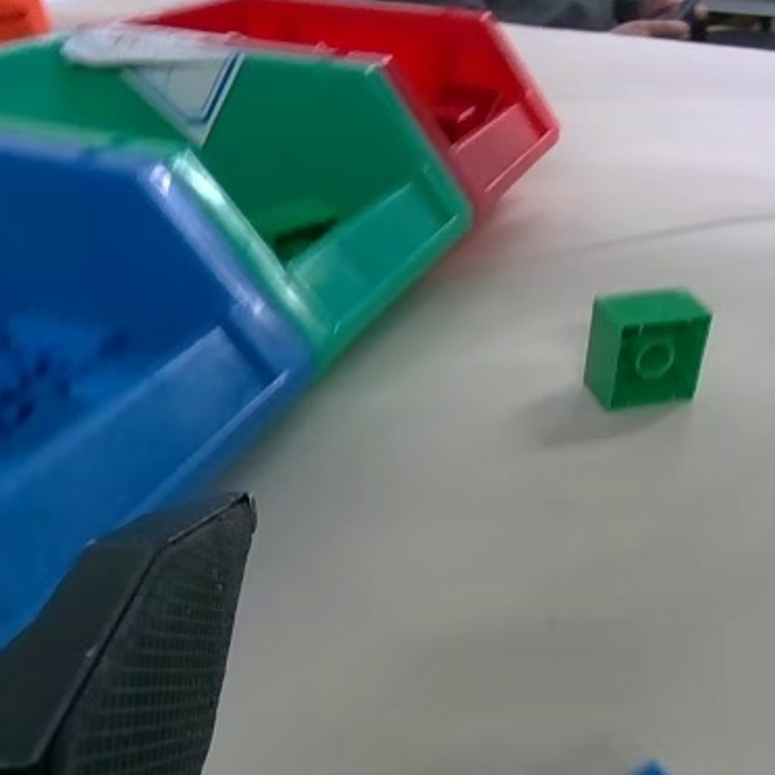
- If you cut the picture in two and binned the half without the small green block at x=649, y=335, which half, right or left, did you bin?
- Left
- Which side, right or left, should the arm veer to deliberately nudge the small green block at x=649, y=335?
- Right
